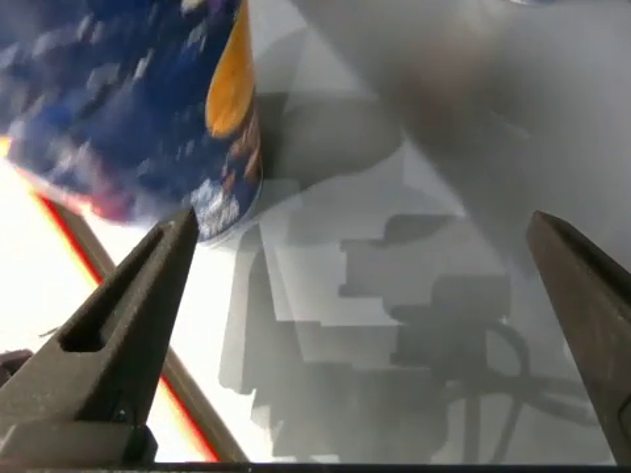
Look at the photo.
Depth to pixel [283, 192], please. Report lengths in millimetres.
Around 207 mm.
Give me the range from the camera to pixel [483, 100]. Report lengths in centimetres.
Around 23.5 cm.
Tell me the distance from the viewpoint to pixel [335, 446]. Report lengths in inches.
Around 7.1 in.
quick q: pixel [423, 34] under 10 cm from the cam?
No.
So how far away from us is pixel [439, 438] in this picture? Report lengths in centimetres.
Around 18.6 cm.
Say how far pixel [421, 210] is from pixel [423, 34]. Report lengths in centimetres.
Around 10.3 cm.
